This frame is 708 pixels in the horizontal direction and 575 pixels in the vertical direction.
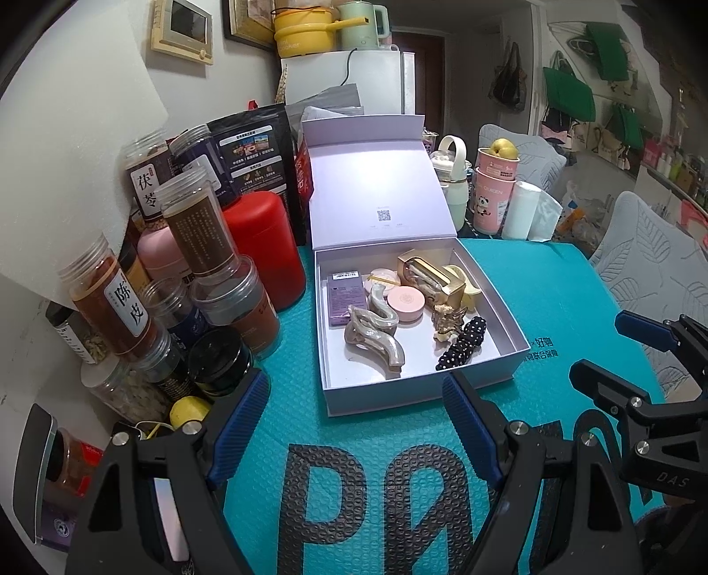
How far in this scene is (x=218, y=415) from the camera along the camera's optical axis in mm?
80

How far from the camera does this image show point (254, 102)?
2.261ft

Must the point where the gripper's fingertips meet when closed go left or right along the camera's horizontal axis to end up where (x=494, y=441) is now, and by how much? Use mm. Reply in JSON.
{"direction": "right", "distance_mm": 44}

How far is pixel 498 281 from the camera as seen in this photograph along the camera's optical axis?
1.316 feet

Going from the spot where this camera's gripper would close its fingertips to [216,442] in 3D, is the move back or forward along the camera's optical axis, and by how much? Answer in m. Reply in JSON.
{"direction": "back", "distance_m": 0.063}

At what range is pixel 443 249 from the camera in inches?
16.11

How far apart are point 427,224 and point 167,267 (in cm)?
36.8

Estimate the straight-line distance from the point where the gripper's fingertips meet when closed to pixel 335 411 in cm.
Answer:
15.3

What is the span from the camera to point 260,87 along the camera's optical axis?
743 mm

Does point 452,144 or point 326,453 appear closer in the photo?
point 326,453

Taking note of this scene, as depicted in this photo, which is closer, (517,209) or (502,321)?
(502,321)

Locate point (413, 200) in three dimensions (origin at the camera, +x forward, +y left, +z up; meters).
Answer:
(0.410, -0.098, 0.159)

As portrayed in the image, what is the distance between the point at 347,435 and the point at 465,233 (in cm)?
45.8

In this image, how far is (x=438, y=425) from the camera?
25.1cm

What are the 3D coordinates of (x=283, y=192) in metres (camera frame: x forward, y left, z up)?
(0.405, 0.111, 0.173)

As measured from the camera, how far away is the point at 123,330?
17.6 cm

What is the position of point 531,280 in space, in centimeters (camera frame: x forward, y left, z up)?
(39.7, -31.2, 3.3)

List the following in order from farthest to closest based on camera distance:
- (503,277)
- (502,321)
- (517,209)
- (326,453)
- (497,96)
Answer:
1. (497,96)
2. (517,209)
3. (503,277)
4. (502,321)
5. (326,453)

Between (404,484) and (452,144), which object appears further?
(452,144)

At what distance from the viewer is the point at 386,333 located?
1.019ft

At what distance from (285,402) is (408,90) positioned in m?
1.105

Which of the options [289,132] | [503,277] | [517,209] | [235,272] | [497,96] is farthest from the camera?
[497,96]

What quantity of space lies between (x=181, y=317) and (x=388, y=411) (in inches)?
9.78

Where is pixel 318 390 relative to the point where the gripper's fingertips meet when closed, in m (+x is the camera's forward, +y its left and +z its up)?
(0.160, 0.037, -0.068)

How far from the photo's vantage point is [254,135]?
13.38 inches

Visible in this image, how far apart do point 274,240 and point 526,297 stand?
0.386 meters

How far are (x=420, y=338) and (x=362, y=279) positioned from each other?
135mm
